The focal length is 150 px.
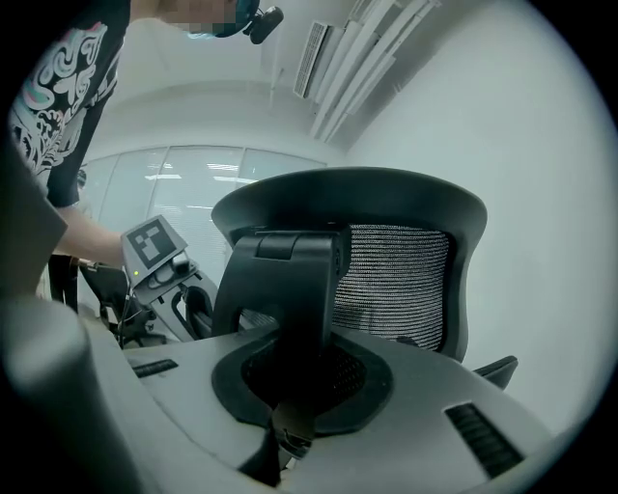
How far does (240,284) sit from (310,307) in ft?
0.139

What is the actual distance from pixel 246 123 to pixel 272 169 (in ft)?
2.649

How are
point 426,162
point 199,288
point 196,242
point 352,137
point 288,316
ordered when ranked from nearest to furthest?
1. point 288,316
2. point 199,288
3. point 426,162
4. point 196,242
5. point 352,137

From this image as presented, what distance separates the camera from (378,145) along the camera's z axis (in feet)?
3.976

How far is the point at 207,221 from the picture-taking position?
1.377 meters

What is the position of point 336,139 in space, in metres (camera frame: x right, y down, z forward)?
(0.389, -1.556, 1.830)

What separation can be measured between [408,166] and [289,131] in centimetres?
158.5

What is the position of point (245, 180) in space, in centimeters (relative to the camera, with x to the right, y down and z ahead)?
(-73.1, -74.4, 150.5)

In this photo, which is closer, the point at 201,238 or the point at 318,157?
the point at 201,238

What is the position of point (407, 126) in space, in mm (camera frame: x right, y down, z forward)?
(780, -958, 843)

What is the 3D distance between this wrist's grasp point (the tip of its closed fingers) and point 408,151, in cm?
131.5

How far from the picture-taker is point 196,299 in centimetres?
18.7

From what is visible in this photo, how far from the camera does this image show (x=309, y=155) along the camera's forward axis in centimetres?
171.5

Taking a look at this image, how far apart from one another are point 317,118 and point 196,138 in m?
1.549

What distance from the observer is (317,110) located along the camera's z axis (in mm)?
1677

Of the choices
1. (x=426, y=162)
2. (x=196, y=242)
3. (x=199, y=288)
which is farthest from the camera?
(x=196, y=242)

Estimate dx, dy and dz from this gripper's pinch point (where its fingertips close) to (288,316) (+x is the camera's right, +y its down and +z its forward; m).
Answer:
(-0.004, -0.017, -0.037)

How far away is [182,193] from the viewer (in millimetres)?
1300

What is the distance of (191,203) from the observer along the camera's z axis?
133.1cm

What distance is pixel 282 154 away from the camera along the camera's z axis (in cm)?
162.6

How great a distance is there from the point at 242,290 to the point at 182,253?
17.8 centimetres

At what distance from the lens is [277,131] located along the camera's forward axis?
5.286ft

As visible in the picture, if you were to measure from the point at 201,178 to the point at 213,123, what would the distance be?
0.847m

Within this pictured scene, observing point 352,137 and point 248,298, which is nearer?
point 248,298

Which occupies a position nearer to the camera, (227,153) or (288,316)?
(288,316)

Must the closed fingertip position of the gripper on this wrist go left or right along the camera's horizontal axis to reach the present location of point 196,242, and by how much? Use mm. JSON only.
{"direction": "left", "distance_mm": 1209}

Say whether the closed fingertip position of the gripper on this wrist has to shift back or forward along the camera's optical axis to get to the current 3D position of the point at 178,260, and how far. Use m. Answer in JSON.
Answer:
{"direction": "forward", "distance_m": 0.057}
